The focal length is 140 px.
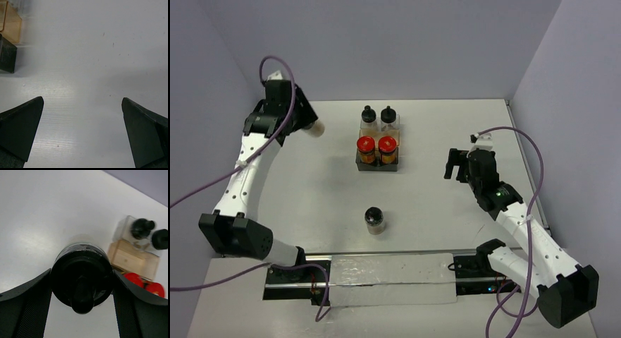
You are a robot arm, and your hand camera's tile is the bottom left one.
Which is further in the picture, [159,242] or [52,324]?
[52,324]

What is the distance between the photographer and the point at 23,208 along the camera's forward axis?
0.40 m

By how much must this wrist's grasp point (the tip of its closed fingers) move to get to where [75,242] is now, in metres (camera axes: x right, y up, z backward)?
(-0.026, 0.054, -0.281)

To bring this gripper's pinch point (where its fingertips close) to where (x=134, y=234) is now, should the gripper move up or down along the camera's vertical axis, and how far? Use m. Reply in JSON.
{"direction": "up", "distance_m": 0.072}

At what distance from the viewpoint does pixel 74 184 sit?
0.44 metres

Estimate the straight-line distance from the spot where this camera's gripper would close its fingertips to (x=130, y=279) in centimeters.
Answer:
20.6

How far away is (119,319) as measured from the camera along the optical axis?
0.11 meters

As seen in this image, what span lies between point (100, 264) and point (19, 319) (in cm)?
7.2

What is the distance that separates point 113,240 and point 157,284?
0.637 feet

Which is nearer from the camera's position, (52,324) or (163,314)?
(163,314)

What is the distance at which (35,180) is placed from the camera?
1.334 ft

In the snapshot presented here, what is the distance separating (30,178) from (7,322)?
43.9cm

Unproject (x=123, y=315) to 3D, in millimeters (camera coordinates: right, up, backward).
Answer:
(28, -43, -95)

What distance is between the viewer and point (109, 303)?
455 millimetres

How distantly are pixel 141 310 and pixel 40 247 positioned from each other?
1.239 feet

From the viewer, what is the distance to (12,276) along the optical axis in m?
0.38

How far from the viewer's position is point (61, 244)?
0.42m

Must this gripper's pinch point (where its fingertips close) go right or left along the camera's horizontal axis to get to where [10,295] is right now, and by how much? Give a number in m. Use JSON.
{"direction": "left", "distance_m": 0.041}

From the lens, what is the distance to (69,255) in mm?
120

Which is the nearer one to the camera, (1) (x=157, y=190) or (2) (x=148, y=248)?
(2) (x=148, y=248)

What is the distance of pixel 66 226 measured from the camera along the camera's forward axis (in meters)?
0.43

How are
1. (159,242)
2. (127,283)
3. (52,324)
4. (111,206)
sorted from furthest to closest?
1. (111,206)
2. (52,324)
3. (159,242)
4. (127,283)

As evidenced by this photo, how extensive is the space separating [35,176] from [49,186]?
0.154 ft

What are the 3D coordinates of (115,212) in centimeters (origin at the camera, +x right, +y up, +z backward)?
(10.7, 14.2, -46.9)

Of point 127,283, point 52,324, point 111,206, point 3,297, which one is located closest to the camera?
point 3,297

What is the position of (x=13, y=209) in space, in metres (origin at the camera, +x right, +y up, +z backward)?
(-0.199, 0.125, -0.390)

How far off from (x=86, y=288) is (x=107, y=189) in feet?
1.47
